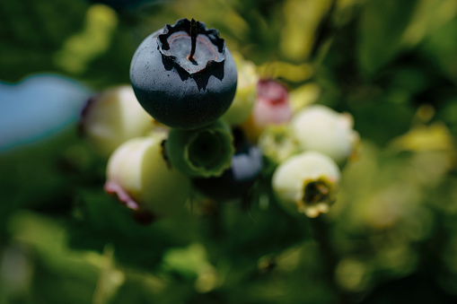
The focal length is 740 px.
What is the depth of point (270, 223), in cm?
12.8
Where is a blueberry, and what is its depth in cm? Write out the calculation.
Pixel: (184, 74)
Edge pixels: (159, 30), (210, 122)
Size in pixels = √((210 − 159)² + (122 − 30)²) = 105 px
Actual size ≈ 1.4 cm
Distance from the camera = focal length × actual size / size in pixels = 740 × 1.4 / 105 = 9.9 cm
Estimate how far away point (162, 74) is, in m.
0.094
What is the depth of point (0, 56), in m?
0.134
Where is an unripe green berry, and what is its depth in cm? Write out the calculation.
Pixel: (146, 177)
Edge pixels: (116, 149), (179, 208)
Size in pixels = √((179 − 116)² + (208 − 149)²) = 86 px
Actual size ≈ 1.3 cm
Distance from the camera = focal length × actual size / size in pixels = 740 × 1.3 / 86 = 11.2 cm
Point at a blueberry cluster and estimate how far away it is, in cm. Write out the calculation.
Pixel: (213, 129)
Edge pixels: (89, 105), (345, 159)
Size in pixels = √((345 − 89)² + (159 − 105)²) = 262 px
Actual size ≈ 3.9 cm
Distance from the camera = focal length × actual size / size in pixels = 740 × 3.9 / 262 = 11.0 cm
